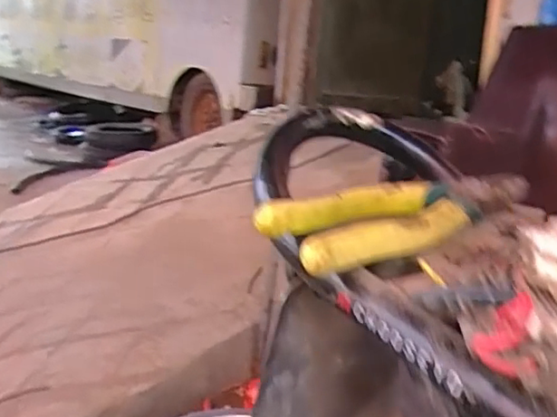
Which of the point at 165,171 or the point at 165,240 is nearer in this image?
the point at 165,240

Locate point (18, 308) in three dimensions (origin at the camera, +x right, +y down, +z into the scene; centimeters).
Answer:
(-62.9, 24.3, 146.5)

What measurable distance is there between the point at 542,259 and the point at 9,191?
2.780 meters

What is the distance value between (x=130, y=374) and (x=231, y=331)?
0.217 meters

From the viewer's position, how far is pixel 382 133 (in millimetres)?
402

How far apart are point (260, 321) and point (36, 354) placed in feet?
1.532

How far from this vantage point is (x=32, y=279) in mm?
1627

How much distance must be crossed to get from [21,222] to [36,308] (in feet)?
1.891

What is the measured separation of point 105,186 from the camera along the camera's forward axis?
84.38 inches

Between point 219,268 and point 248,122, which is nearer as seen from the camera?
point 219,268

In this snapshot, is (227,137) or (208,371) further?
(227,137)

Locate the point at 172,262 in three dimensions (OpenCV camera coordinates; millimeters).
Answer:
(-285, 146, 1602)

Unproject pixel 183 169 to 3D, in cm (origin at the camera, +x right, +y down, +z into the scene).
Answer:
(-34.8, -14.4, 216.4)

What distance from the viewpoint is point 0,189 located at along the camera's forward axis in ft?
8.636

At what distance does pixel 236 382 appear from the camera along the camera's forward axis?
1234 mm

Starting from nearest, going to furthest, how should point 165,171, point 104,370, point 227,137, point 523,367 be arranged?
point 523,367 < point 104,370 < point 165,171 < point 227,137

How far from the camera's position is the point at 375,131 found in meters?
0.402

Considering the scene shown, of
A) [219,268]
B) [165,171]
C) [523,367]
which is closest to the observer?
[523,367]

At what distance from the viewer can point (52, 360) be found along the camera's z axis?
48.12 inches

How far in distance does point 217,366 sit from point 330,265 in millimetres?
1000

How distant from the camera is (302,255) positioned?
0.832 ft

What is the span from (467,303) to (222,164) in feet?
6.399

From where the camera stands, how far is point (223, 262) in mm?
1523
